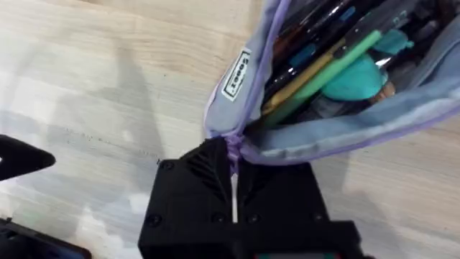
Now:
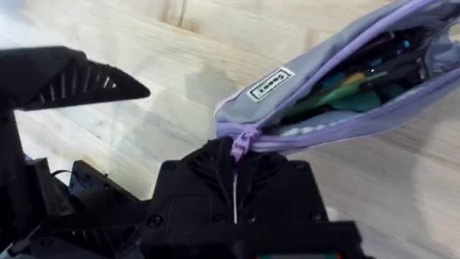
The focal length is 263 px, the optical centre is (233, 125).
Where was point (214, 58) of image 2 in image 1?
[130, 38]
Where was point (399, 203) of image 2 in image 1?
[388, 187]
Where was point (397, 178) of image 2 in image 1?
[383, 158]
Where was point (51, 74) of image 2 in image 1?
out of view
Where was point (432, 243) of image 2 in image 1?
[427, 224]
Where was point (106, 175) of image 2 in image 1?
[9, 219]
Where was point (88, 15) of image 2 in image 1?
out of view
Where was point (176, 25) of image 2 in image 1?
out of view
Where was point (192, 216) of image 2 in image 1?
on the gripper
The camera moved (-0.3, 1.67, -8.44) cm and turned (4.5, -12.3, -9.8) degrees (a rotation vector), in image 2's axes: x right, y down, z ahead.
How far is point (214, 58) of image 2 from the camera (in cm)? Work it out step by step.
In image 1: (130, 38)
Lens distortion: small
Without the rotation = (130, 38) rotated by (-4.5, 12.3, 9.8) degrees = (205, 54)
Parallax in x = 205 - 214 = -9 px, too small to triangulate
Estimated depth ≈ 36.5 cm
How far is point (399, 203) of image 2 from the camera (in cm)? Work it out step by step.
In image 1: (388, 187)
Lens distortion: small
Without the rotation = (388, 187) rotated by (-4.5, 12.3, 9.8) degrees = (464, 258)
Parallax in x = 464 - 399 = 65 px
Pixels from centre = 464 - 233 = 231 px
Depth = (focal length · move right - pixels from centre · move ahead) / parallax = (263 · (-0.3) - 231 · (-8.44)) / 65 = (-78.9 - (-1949.64)) / 65 = 1870.74 / 65 = 28.8 cm
